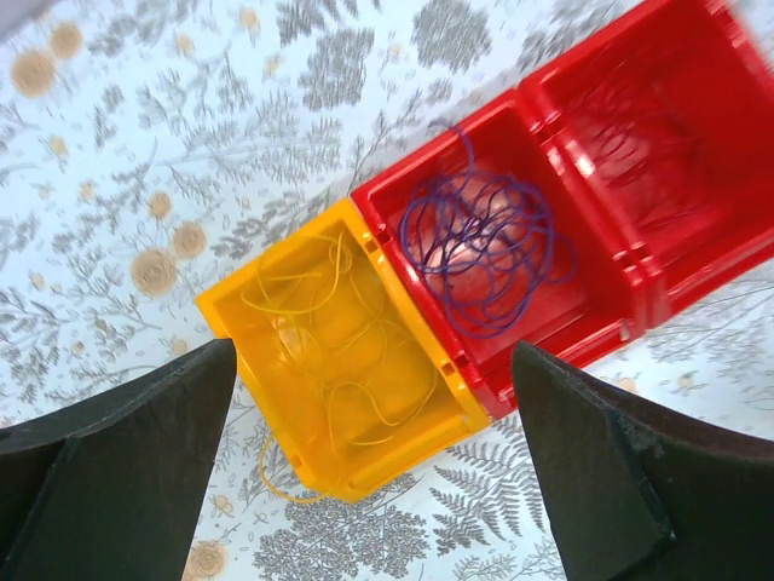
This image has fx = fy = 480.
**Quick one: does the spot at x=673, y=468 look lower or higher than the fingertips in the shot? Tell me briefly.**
The spot at x=673, y=468 is lower in the shot.

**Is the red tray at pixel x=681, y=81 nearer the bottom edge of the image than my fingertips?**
No.

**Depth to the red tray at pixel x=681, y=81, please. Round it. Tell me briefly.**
Looks like 12 inches.

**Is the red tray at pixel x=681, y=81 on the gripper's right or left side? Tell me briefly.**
Right for the red tray at pixel x=681, y=81.

